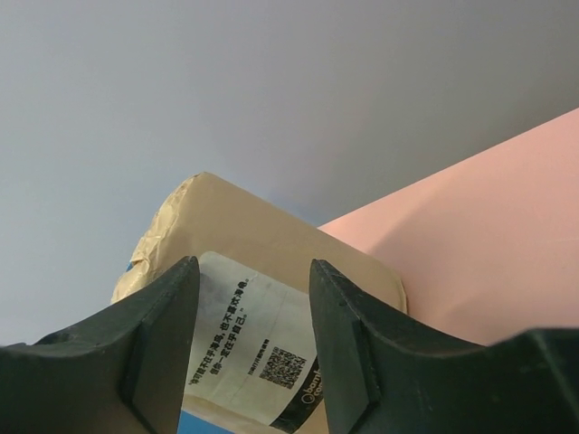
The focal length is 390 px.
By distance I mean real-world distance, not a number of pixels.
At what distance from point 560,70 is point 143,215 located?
0.38 meters

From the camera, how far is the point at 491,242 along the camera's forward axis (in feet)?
0.50

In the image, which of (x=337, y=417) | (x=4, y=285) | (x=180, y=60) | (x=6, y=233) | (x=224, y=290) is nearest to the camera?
(x=337, y=417)

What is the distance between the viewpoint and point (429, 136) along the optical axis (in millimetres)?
308

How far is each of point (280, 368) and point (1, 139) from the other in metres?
0.38

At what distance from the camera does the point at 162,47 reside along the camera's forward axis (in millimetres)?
294

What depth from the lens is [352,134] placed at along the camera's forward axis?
1.046 feet

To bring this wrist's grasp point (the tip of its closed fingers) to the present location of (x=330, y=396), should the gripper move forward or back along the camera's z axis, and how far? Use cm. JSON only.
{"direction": "back", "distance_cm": 4.5}

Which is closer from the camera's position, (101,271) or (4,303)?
(101,271)

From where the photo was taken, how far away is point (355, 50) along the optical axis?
0.899 feet

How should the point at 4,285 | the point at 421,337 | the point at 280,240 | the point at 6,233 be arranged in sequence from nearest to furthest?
the point at 421,337 → the point at 280,240 → the point at 6,233 → the point at 4,285

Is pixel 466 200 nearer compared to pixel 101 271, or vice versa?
pixel 466 200

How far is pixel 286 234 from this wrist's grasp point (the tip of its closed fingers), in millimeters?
34

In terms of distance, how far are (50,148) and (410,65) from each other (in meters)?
0.33

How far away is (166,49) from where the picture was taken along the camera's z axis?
0.966 feet

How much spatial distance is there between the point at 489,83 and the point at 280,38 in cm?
14.5

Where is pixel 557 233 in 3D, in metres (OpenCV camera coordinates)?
(0.084, 0.005, 0.129)

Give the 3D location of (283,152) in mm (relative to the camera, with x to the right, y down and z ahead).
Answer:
(-6, -56, 340)

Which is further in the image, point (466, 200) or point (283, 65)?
point (283, 65)

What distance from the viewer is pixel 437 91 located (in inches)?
11.17

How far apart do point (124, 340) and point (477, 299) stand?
0.411 feet

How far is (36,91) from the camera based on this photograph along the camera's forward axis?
0.33 m

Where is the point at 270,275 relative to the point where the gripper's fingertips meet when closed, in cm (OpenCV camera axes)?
(0.6, 0.6, 1.6)

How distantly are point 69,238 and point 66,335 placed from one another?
17.51 inches

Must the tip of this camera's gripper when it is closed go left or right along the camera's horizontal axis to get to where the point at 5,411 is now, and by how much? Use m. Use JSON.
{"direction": "left", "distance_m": 0.016}

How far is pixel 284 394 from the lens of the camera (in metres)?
0.15

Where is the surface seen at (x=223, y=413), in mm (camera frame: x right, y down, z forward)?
(-27, 79, 156)
